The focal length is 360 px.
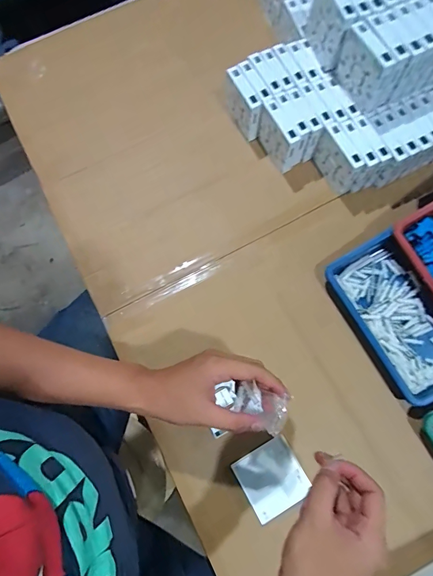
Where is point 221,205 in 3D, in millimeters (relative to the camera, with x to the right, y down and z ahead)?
(9, -145, 630)

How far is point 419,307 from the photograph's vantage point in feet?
1.786

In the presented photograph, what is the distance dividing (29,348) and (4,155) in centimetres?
142.1

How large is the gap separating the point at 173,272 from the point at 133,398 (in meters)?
0.253

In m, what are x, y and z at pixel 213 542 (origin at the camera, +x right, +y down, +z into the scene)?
(-0.004, 0.352, 0.497)

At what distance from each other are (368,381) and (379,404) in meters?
0.036

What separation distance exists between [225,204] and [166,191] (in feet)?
0.372

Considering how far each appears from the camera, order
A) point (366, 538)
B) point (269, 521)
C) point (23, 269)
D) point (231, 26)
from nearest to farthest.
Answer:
point (366, 538), point (269, 521), point (231, 26), point (23, 269)

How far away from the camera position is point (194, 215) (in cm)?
62.5

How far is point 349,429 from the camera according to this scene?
55.6 cm

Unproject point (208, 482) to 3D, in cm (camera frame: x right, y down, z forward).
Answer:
(-1.1, 27.7, 51.1)

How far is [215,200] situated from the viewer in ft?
2.081

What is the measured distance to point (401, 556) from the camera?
0.484 meters

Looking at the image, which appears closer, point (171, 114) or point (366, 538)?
point (366, 538)

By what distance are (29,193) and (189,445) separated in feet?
4.105

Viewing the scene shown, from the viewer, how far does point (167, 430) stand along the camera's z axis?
1.688ft

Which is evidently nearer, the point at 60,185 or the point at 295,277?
the point at 295,277

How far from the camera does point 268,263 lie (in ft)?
1.981

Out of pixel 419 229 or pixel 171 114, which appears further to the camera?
pixel 171 114

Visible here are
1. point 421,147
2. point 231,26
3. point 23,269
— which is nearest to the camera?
point 421,147

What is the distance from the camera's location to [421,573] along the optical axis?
0.469m

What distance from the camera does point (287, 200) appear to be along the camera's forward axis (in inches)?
24.76
